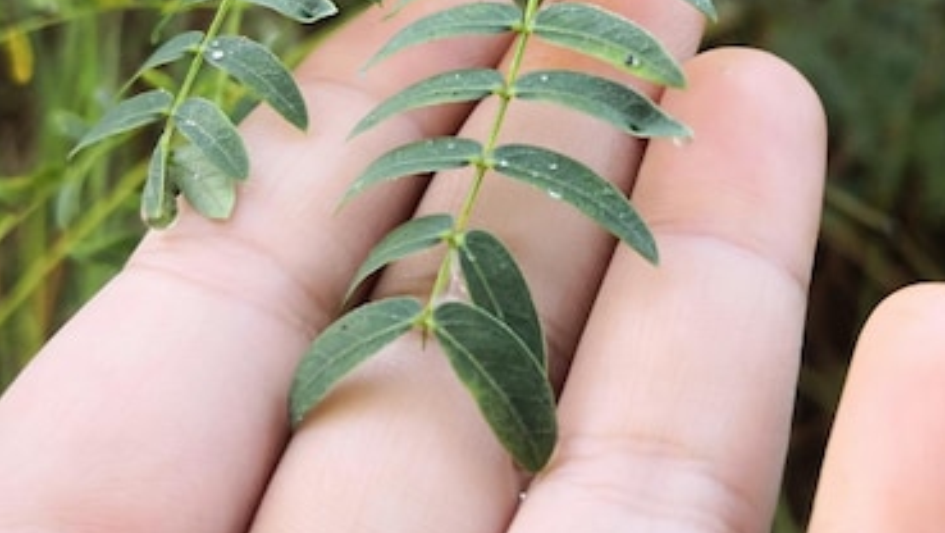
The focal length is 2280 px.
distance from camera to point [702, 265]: 25.7 centimeters.
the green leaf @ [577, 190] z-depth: 22.7 centimeters.
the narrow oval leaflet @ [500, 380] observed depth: 22.4 centimeters.
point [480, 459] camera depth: 24.6 centimeters.
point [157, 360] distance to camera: 25.1 centimeters.
